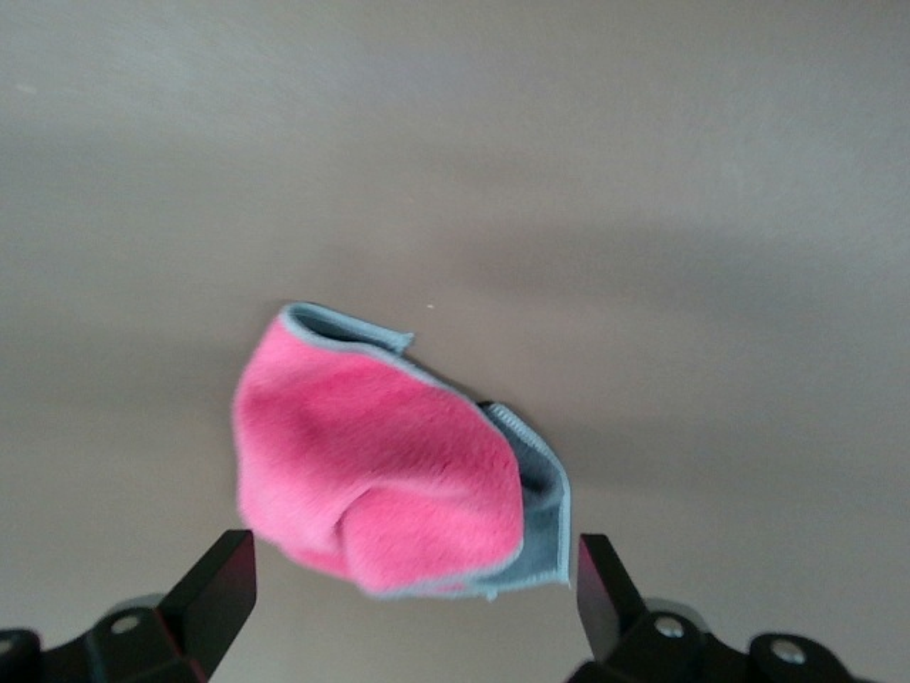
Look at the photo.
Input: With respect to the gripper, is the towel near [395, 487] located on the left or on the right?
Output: left
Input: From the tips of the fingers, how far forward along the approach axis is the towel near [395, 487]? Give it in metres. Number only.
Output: 0.055
